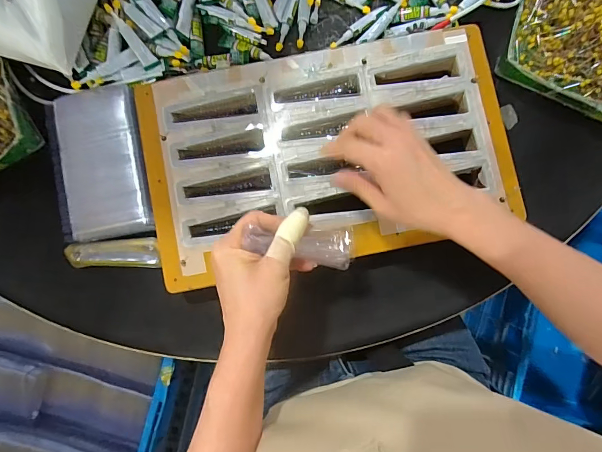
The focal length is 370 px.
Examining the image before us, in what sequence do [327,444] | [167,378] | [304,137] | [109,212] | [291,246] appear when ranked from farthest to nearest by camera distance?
[167,378] → [109,212] → [304,137] → [291,246] → [327,444]

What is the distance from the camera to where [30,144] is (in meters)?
0.441

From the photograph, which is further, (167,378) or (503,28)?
(167,378)

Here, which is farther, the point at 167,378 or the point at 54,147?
the point at 167,378

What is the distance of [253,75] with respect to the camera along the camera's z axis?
40.9 cm

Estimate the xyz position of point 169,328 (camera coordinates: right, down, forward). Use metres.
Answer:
(-0.158, 0.123, 0.460)

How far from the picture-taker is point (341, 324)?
41.7cm

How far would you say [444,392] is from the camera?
0.302 meters

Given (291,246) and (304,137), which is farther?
(304,137)

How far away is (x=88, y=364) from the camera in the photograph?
0.633 metres

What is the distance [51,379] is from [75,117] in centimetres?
43.7

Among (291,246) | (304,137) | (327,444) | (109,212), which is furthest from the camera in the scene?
(109,212)

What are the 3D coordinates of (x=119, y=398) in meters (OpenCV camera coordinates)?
(-0.291, 0.278, 0.620)

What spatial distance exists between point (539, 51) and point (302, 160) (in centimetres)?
32.1

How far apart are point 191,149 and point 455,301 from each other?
34.3 cm

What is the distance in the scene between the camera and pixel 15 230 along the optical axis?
0.451 meters

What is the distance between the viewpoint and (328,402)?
0.322m

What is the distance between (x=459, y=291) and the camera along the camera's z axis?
1.367ft

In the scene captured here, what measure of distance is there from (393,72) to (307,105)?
0.343 ft

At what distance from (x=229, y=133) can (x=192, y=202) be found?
85 mm

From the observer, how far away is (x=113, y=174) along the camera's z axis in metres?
0.454

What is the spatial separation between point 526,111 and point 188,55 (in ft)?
1.328

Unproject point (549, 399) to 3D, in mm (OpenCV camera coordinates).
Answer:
(462, 321, 651)
